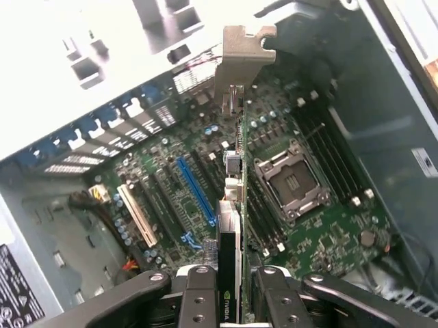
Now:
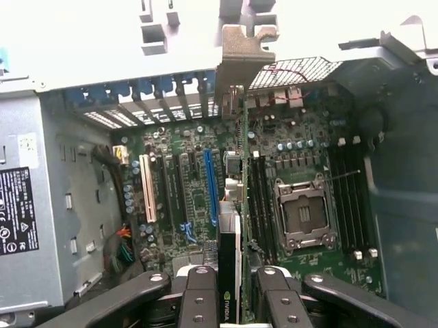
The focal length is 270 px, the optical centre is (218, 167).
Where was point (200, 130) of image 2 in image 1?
[166, 141]
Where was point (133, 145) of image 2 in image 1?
[109, 180]
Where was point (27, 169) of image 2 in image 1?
[4, 246]
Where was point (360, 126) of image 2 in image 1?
[312, 80]
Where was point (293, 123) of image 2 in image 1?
[249, 101]
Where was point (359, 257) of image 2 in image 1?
[358, 202]
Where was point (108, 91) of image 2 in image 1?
[57, 142]
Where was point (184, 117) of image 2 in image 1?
[146, 136]
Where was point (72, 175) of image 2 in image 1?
[55, 233]
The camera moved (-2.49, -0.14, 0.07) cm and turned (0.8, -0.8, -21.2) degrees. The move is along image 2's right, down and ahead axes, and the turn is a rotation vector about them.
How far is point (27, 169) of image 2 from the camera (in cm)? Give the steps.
Same point in image 1: (4, 246)
Lens distortion: small
Corrected for the turn = (4, 246) rotated by (-0.8, 0.8, 21.2) degrees = (-5, 168)
Parallax in x = -5 - 27 = -32 px
Pixels from centre = -5 - 218 = -223 px
Depth = (focal length * move right - pixels from centre * move ahead) / parallax = (270 * (-2.49) - (-223) * 0.07) / (-32) = (-672.3 - (-15.61)) / (-32) = -656.69 / (-32) = 20.5 cm
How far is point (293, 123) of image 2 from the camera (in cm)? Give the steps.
Same point in image 1: (249, 101)
Lens distortion: small
Corrected for the turn = (249, 101) rotated by (-0.8, 0.8, 21.2) degrees = (274, 121)
Parallax in x = 274 - 293 = -19 px
Pixels from centre = 274 - 218 = 56 px
Depth = (focal length * move right - pixels from centre * move ahead) / parallax = (270 * (-2.49) - 56 * 0.07) / (-19) = (-672.3 - 3.92) / (-19) = -676.22 / (-19) = 35.6 cm
